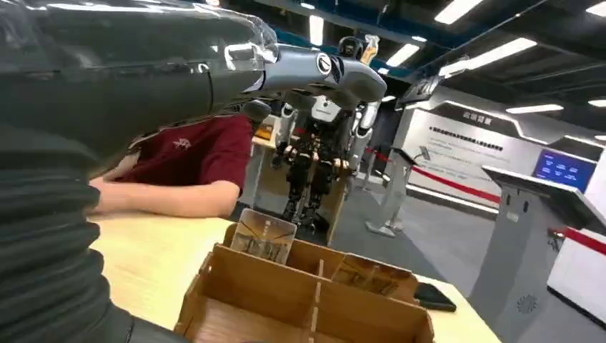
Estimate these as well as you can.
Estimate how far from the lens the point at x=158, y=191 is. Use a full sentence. The point at x=158, y=191 sits 59.3 centimetres from the camera.
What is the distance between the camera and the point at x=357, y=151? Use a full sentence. From the viewpoint of this photo, the point at x=357, y=151 is 216.5 centimetres away.
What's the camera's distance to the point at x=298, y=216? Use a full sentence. From the lens, the point at x=298, y=216 is about 251.3 centimetres away.
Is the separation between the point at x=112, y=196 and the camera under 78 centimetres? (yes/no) yes
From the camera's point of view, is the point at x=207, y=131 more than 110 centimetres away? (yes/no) no
